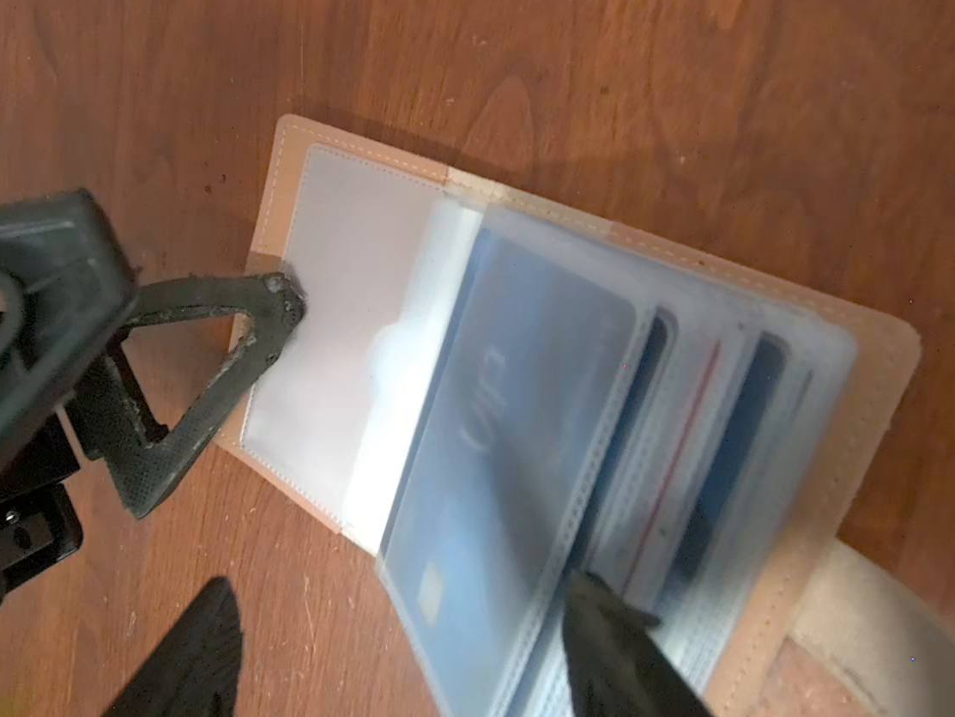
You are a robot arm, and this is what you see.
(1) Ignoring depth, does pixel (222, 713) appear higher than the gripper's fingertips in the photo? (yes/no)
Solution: No.
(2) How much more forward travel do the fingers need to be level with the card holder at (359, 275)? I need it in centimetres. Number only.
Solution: 8.7
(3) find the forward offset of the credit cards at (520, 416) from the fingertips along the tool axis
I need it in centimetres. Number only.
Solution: 3.2
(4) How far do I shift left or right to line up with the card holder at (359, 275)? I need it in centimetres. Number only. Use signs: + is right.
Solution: -1.5
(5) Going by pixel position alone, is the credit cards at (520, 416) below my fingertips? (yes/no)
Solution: No.
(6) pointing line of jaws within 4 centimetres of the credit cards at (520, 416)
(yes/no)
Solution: Yes.
